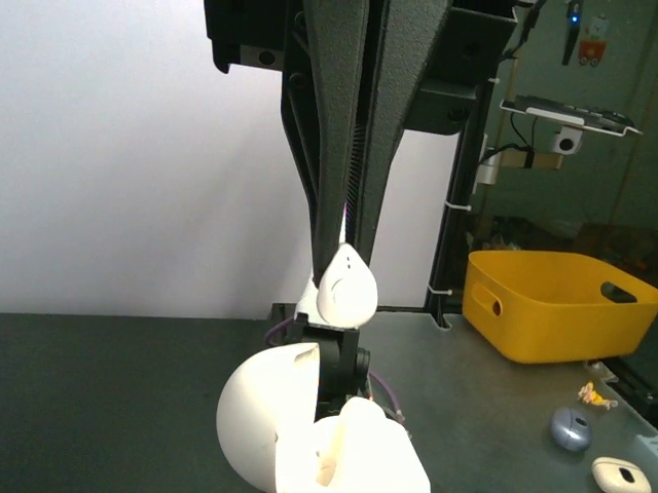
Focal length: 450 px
In this photo, does the spot at pixel x=93, y=281 lie less than 38 cm from the point the shot was taken from?
No

Distance, the spot at pixel x=167, y=78 to the spot at pixel x=79, y=154, in centimetres?
About 17.1 cm

Give the depth of the spot at pixel x=564, y=168 relative to the camera. Measure in centimetres.
About 274.3 cm

Between the spot at pixel x=595, y=243 and the spot at pixel x=167, y=78, what's closest to the camera?
The spot at pixel x=167, y=78

Determine the additional camera distance of the spot at pixel x=485, y=21 over the spot at pixel x=337, y=293. Measure in centimetres.
About 3.0 cm

